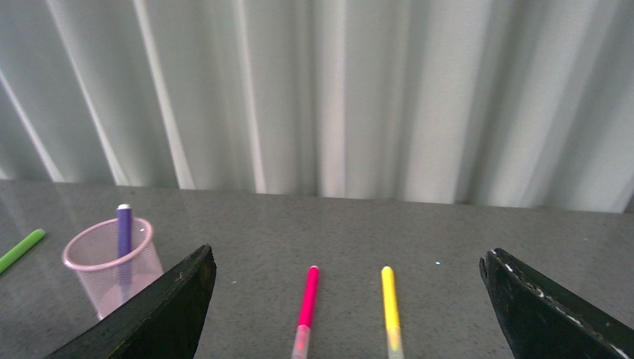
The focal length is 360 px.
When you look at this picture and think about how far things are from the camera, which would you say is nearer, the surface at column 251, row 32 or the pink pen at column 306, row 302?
the pink pen at column 306, row 302

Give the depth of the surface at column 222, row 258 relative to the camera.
50.2 cm

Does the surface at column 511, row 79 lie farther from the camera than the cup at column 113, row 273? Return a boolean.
true

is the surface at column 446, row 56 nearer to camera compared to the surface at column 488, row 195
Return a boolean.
true

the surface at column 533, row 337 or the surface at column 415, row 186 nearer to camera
the surface at column 533, row 337

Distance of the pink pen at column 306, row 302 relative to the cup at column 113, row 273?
21.1 cm

